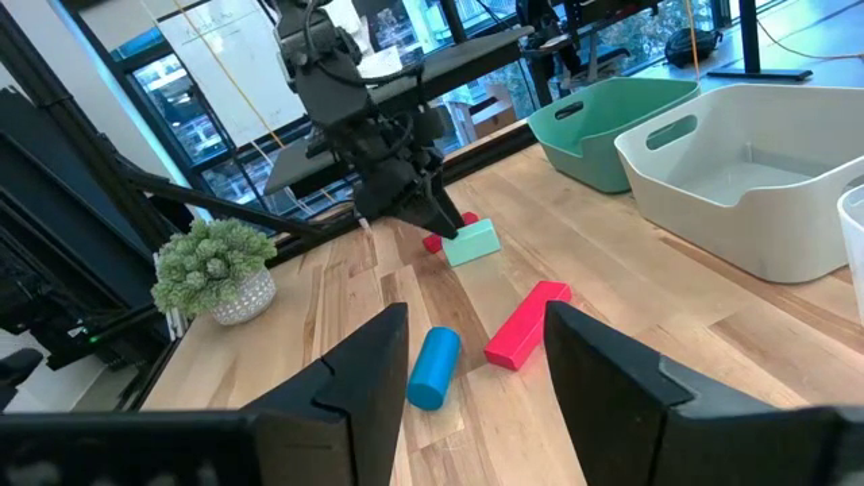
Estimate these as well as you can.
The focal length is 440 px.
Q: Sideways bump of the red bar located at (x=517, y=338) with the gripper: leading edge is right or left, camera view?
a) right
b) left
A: a)
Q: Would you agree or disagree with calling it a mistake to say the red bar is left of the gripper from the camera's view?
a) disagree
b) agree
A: b)
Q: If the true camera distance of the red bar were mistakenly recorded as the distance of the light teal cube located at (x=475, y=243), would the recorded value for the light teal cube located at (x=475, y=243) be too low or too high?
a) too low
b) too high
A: a)
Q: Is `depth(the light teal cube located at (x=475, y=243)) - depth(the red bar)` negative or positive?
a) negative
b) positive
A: b)
